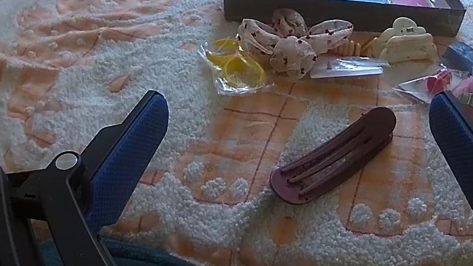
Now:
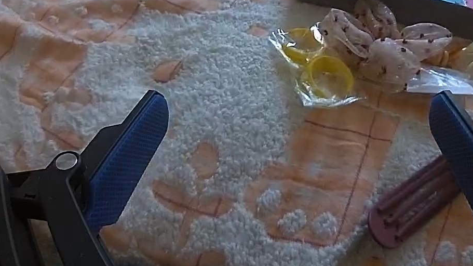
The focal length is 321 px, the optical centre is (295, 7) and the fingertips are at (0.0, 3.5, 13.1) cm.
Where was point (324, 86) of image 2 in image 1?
[237, 79]
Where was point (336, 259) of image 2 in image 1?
[247, 214]
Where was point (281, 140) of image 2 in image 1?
[203, 123]
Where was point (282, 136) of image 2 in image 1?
[204, 121]
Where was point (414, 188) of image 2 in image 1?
[319, 155]
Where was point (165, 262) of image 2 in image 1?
[116, 226]
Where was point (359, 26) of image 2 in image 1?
[269, 31]
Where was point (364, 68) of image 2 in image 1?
[273, 63]
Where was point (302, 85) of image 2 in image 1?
[219, 80]
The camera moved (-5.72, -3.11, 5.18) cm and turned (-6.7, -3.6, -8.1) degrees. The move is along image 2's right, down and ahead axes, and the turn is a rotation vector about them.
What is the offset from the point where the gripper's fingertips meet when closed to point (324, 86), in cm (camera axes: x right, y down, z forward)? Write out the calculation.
Same point in image 1: (237, 79)
Lens distortion: small
Without the rotation = (237, 79) rotated by (6.7, 3.6, 8.1) degrees = (252, 33)
Parallax in x = 252 − 324 = -72 px
Pixels from centre = 252 − 295 = -43 px
Depth = (focal length × move right − pixels from centre × move ahead) / parallax = (321 × (-5.72) − (-43) × 5.18) / (-72) = (-1836.12 − (-222.74)) / (-72) = -1613.38 / (-72) = 22.4 cm
Right of the camera = (x − centre x) × depth / focal length = (324 − 295) × 22.4 / 321 = 2.0 cm
Down from the camera = (y − centre y) × depth / focal length = (86 − 7) × 22.4 / 321 = 5.5 cm
From the fingertips = (right, down, depth) − fingertips = (2.0, 5.5, 22.4) − (0.0, 3.5, 13.1) = (2.0, 2.0, 9.3) cm
Is that point where the fingertips would close? no
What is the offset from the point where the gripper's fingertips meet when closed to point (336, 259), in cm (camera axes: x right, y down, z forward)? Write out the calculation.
Same point in image 1: (247, 214)
Lens distortion: too large to triangulate
Depth ≈ 13.2 cm
Right of the camera ≈ 2.2 cm
Down from the camera ≈ 13.5 cm
From the fingertips = (right, down, depth) − fingertips = (2.2, 13.5, 13.2) − (0.0, 3.5, 13.1) = (2.2, 10.0, 0.1) cm
Is that point where the fingertips would close? no
